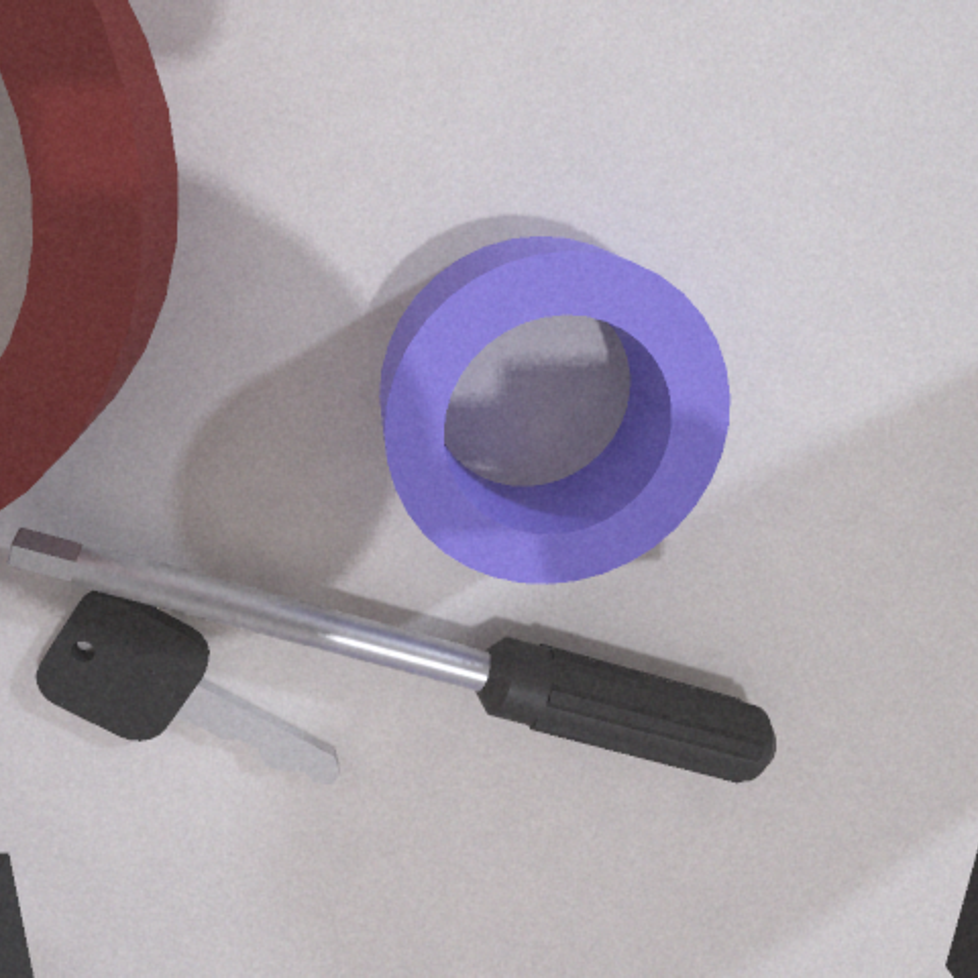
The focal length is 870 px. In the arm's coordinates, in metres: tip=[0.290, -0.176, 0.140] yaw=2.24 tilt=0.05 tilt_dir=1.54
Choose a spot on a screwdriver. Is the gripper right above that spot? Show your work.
Screwdriver: at (496, 673)
Spot straight below the gripper: (430, 576)
Gap right in the picture ≈ 0.010 m
Gap up in the picture ≈ -0.013 m
Picture right, in the arm's axes = (cos(yaw), sin(yaw)) = (cos(2.24), sin(2.24)) = (-0.620, 0.784)
Picture up, in the arm's axes = (-sin(yaw), cos(yaw)) = (-0.784, -0.620)
Move = gap right * picture right + gap up * picture up = 0.010 * (-0.620, 0.784) + (-0.013) * (-0.784, -0.620) = (0.004, 0.016) m
Goal = tip + move = (0.290, -0.176) + (0.004, 0.016) = (0.294, -0.160) m
Distance to move = sqrt(0.004^2 + 0.016^2) = 0.016 m
Lined up (within 0.02 m)? 0.016 < 0.02, so yes
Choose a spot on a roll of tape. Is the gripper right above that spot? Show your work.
Roll of tape: at (618, 479)
Spot straight below the gripper: (430, 576)
Gap right in the picture ≈ 0.027 m
Gap up in the picture ≈ 0.022 m
Picture right, in the arm's axes = (cos(yaw), sin(yaw)) = (cos(2.24), sin(2.24)) = (-0.620, 0.784)
Picture up, in the arm's axes = (-sin(yaw), cos(yaw)) = (-0.784, -0.620)
Move = gap right * picture right + gap up * picture up = 0.027 * (-0.620, 0.784) + 0.022 * (-0.784, -0.620) = (-0.034, 0.008) m
Goal = tip + move = (0.290, -0.176) + (-0.034, 0.008) = (0.256, -0.168) m
Distance to move = sqrt((-0.034)^2 + 0.008^2) = 0.035 m
Lined up (within 0.02 m)? 0.035 >= 0.02, so no
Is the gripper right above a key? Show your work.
Key: at (161, 685)
Spot straight below the gripper: (430, 576)
Gap right in the picture ≈ -0.047 m
Gap up in the picture ≈ -0.019 m
Picture right, in the arm's axes = (cos(yaw), sin(yaw)) = (cos(2.24), sin(2.24)) = (-0.620, 0.784)
Picture up, in the arm's axes = (-sin(yaw), cos(yaw)) = (-0.784, -0.620)
Move = gap right * picture right + gap up * picture up = -0.047 * (-0.620, 0.784) + (-0.019) * (-0.784, -0.620) = (0.044, -0.025) m
Goal = tip + move = (0.290, -0.176) + (0.044, -0.025) = (0.334, -0.201) m
Distance to move = sqrt(0.044^2 + (-0.025)^2) = 0.051 m
Lined up (within 0.02 m)? 0.051 >= 0.02, so no
